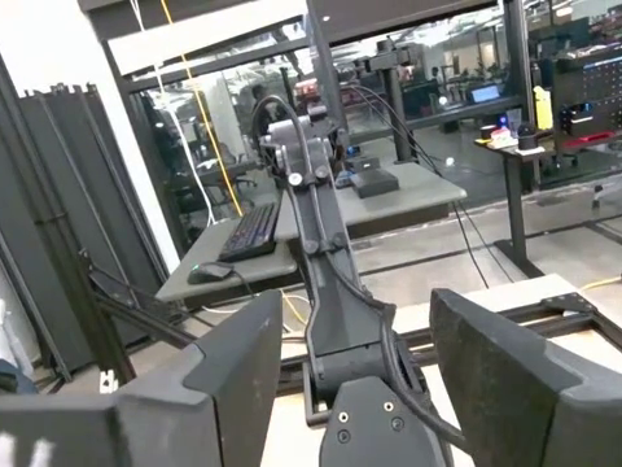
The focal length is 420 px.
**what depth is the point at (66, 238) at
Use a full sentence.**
The scene depth at the point at (66, 238) is 0.58 meters.

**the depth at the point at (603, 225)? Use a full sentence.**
The range from the camera to the point at (603, 225) is 2.77 meters.

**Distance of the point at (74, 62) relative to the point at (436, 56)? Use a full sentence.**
The distance from the point at (436, 56) to the point at (74, 62) is 2.80 meters.

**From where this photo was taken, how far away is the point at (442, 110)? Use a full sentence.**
The range from the camera to the point at (442, 110) is 3.45 meters.

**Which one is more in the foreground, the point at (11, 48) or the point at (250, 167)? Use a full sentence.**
Of the point at (11, 48) and the point at (250, 167), the shallower in depth is the point at (11, 48).

